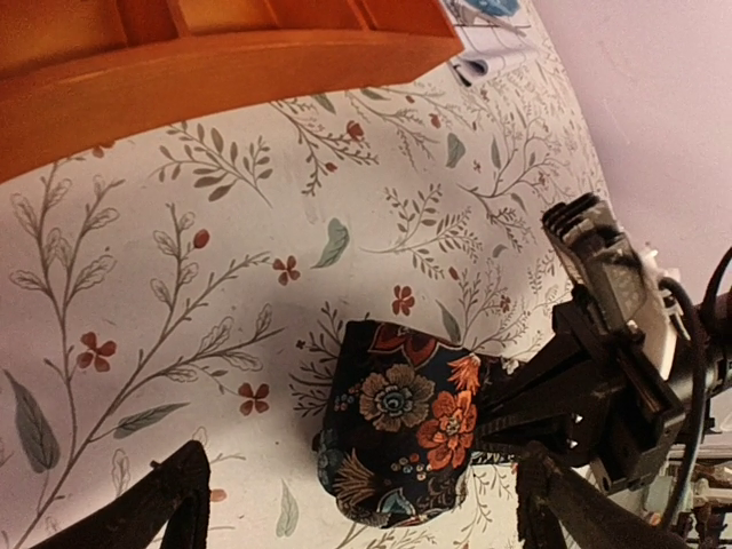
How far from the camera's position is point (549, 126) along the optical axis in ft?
1.336

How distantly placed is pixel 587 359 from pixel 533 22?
1.869ft

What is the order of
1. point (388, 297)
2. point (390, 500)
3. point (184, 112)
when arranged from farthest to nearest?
point (388, 297) > point (184, 112) > point (390, 500)

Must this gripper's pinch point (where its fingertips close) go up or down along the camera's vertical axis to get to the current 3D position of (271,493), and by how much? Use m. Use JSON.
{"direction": "down", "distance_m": 0.040}

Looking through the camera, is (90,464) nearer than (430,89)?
Yes

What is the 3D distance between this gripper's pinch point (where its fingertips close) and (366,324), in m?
0.056

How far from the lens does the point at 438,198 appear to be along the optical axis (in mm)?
237

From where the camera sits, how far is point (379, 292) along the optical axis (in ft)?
0.633

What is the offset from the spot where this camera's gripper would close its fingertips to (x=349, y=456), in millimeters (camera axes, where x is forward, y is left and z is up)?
(25, 5, -10)

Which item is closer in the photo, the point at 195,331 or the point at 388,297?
the point at 195,331

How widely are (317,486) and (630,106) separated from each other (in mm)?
716

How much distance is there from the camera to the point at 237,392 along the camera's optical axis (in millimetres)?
139

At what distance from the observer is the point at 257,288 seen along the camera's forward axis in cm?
15.2

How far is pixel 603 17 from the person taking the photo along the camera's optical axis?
0.497m

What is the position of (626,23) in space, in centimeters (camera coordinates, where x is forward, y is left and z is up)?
(47.4, -45.5, 42.4)

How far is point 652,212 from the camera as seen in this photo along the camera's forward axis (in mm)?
549

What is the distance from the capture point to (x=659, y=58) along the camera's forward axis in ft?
1.498

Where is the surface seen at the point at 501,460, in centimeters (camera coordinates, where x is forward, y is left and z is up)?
(23.1, -9.4, -12.9)

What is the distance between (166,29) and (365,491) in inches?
6.38

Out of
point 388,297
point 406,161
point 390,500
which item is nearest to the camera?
point 390,500

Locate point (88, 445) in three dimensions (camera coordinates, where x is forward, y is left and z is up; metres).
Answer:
(0.100, 0.092, -0.059)

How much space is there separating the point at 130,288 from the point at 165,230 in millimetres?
25

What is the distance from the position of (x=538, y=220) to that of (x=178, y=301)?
0.307 metres

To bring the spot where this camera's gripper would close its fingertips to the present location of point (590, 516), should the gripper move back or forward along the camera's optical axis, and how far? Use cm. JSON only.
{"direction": "back", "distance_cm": 3.8}

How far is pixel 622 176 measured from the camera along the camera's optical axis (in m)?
0.571

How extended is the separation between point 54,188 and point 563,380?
225 millimetres

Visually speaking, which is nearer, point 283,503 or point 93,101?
point 93,101
